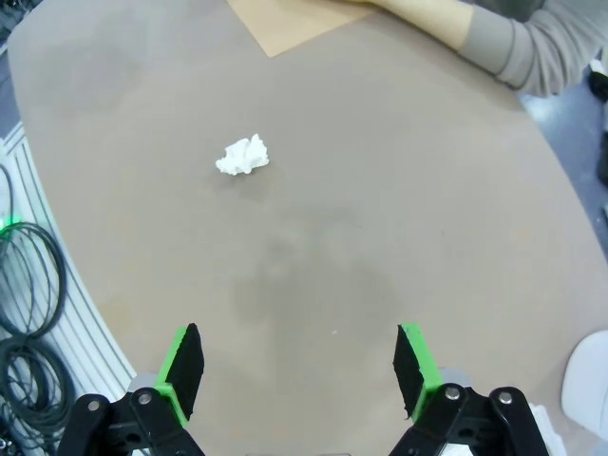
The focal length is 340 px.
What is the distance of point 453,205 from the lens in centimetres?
36.3

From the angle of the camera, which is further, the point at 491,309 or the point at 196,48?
the point at 196,48

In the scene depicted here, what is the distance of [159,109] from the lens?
1.233 ft

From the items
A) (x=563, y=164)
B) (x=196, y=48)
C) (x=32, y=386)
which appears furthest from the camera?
(x=563, y=164)

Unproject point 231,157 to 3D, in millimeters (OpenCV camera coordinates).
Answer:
(-77, -83, 351)

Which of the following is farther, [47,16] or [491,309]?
[47,16]

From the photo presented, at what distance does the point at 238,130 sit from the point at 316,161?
3.74 inches

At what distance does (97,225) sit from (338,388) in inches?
13.52

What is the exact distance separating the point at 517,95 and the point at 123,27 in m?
0.556

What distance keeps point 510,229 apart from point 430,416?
1.169 feet

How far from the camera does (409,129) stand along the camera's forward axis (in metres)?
0.368

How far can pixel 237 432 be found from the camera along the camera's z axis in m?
0.356

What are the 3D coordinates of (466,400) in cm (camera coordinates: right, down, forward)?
(4.7, 4.8, 8.5)

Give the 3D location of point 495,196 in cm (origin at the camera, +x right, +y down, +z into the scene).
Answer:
(22.5, -4.7, 36.2)

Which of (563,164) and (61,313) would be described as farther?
(563,164)

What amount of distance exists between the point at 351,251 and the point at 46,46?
580 mm

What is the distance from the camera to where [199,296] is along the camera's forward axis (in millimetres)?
364

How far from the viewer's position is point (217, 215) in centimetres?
36.8

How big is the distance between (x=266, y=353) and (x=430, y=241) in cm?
21.7

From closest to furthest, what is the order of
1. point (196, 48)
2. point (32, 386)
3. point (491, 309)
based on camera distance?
point (491, 309)
point (196, 48)
point (32, 386)

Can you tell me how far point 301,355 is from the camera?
35.9 centimetres

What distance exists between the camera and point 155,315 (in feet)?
1.194

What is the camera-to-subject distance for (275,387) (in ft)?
1.174
